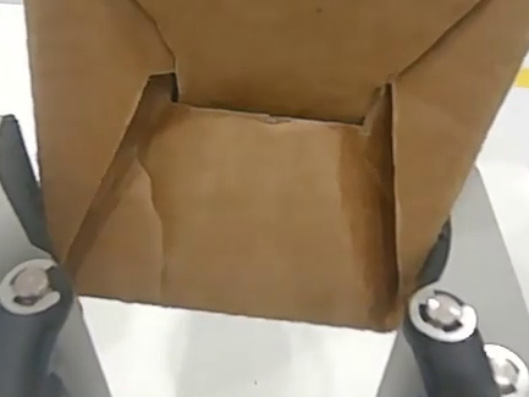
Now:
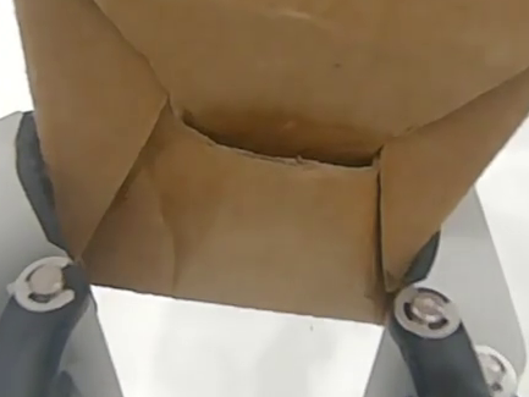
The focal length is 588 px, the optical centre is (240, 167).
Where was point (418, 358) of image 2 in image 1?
on the gripper
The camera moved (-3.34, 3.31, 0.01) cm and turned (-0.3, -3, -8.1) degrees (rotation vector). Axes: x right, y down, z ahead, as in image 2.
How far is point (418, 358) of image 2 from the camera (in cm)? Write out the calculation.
In image 1: it moves with the camera, so can't triangulate
Estimated depth ~ 8.4 cm
